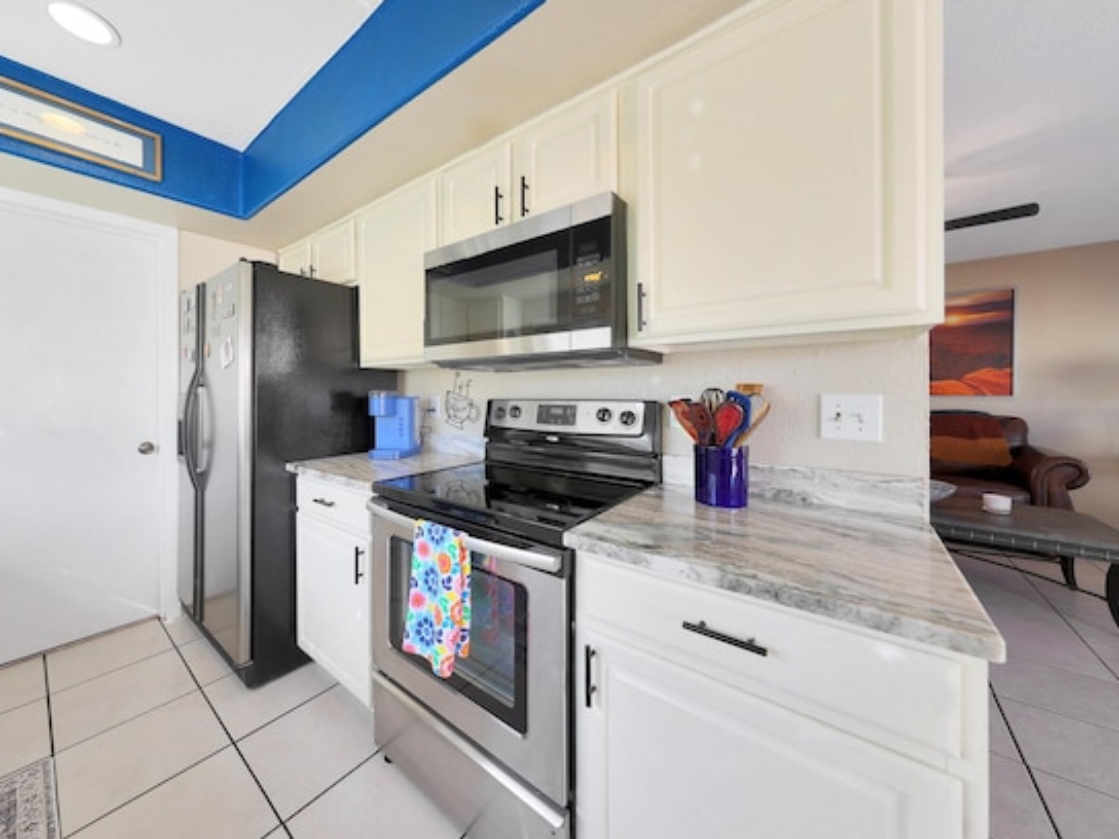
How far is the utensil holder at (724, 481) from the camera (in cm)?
116.2
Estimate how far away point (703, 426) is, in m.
1.198
